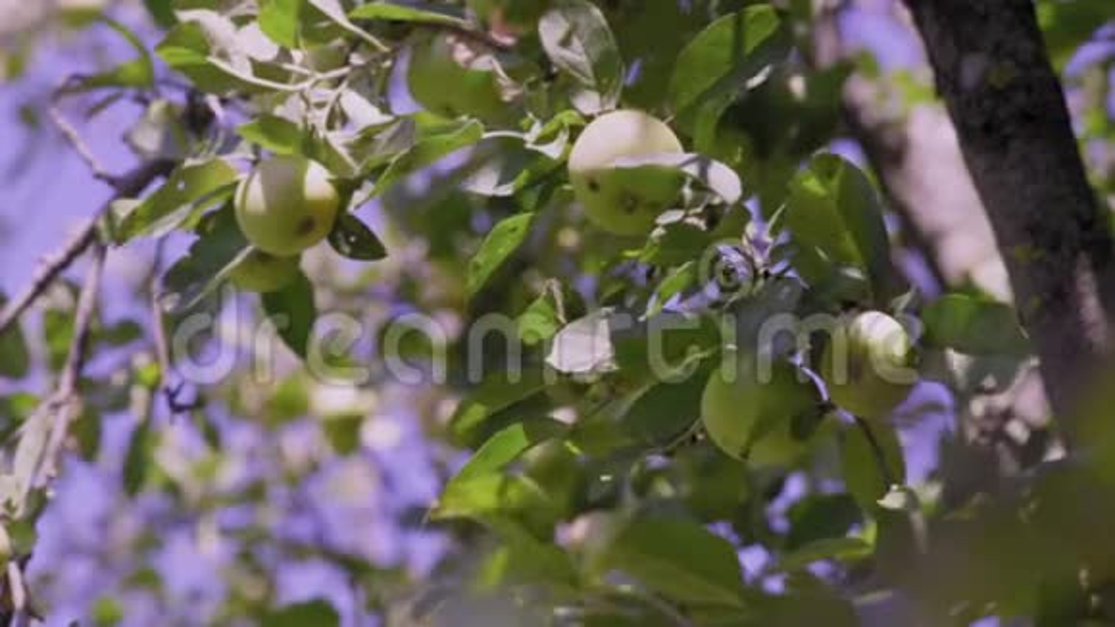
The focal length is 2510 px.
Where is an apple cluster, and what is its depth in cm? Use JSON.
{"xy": [281, 220], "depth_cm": 124.6}
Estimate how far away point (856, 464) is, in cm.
128.1
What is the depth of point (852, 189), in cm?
118.6
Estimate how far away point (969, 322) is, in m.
1.17
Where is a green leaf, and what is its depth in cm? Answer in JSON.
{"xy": [675, 560], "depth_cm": 103.0}
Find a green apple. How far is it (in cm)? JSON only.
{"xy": [623, 183], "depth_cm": 118.2}
